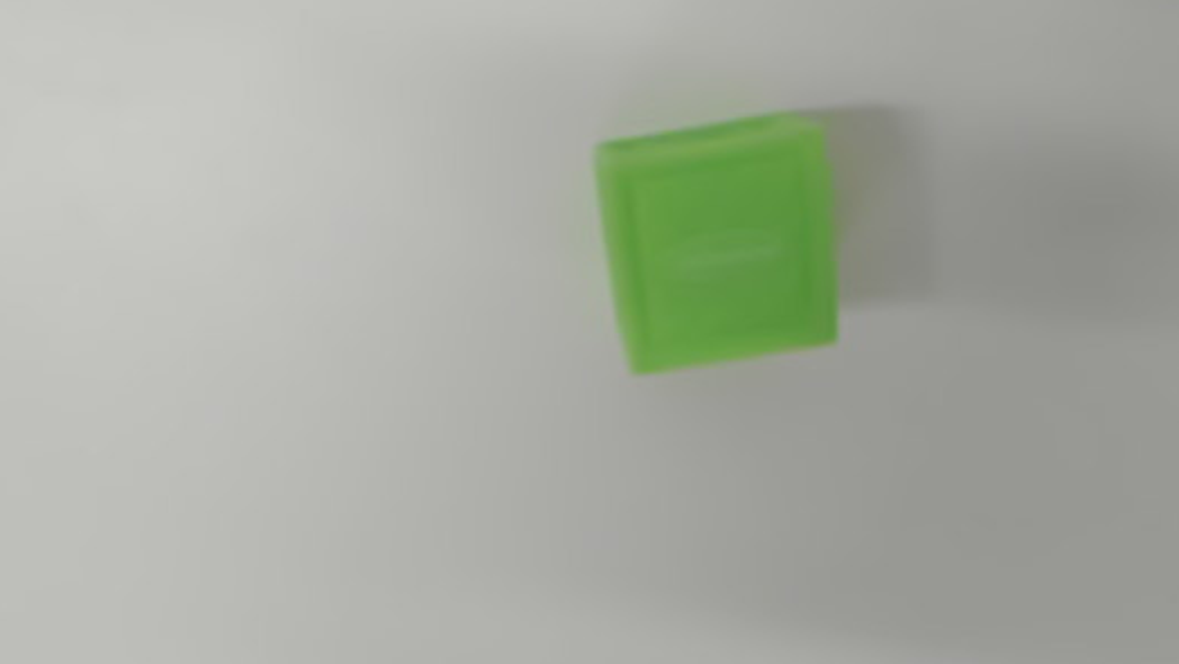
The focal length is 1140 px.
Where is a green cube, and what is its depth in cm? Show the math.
Pixel: (714, 210)
Edge pixels: (611, 259), (831, 224)
Size in the image = sqrt((831 - 611)^2 + (259 - 224)^2) = 223 px
Physical size ≈ 5.5 cm
Depth = focal length * physical size / size in the image = 1140 * 5.5 / 223 = 28.1 cm
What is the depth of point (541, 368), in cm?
34.2
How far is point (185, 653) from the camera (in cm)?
36.9
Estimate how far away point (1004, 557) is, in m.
0.361
